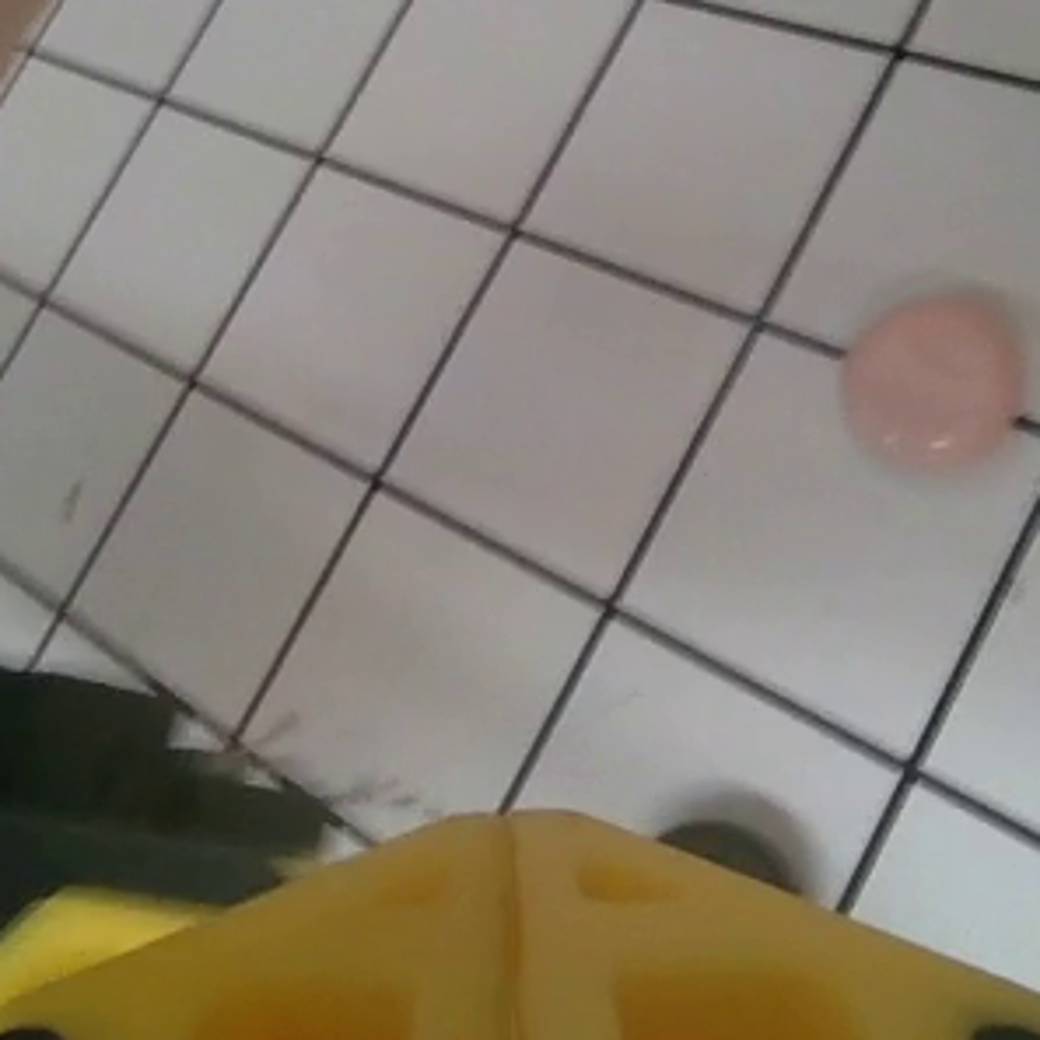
The breadth of the pink disc at (929,372) is about 2 in.
